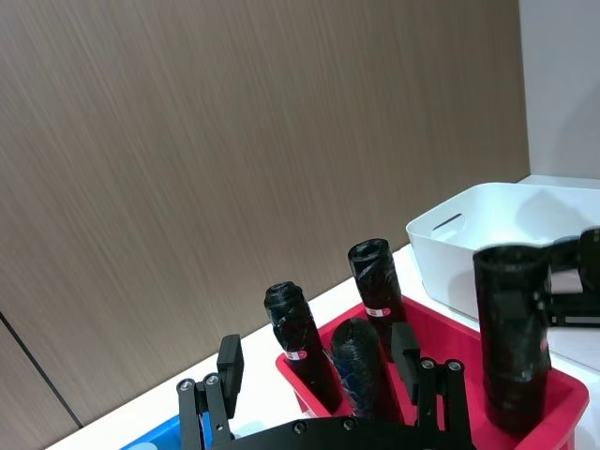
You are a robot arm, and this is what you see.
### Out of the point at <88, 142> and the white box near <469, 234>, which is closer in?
The point at <88, 142>

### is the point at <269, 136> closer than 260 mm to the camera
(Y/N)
N

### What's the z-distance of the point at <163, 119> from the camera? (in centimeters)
Approximately 49.4 cm

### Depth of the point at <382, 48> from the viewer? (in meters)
Approximately 0.625 m

